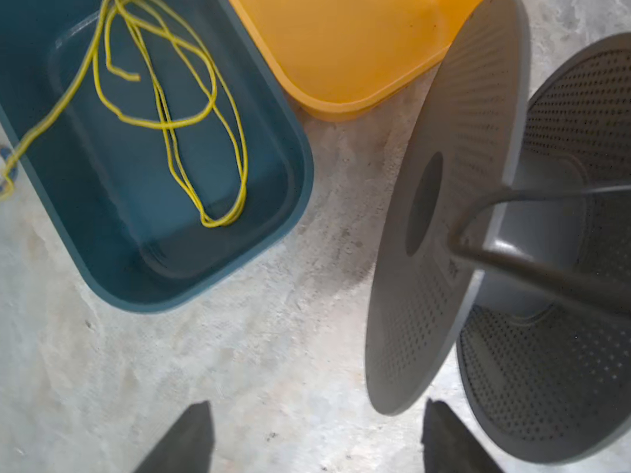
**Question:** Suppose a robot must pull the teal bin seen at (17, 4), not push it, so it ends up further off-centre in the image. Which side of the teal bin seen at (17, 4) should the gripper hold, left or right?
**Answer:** Left.

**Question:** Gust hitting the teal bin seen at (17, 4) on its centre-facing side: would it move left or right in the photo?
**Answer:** Left.

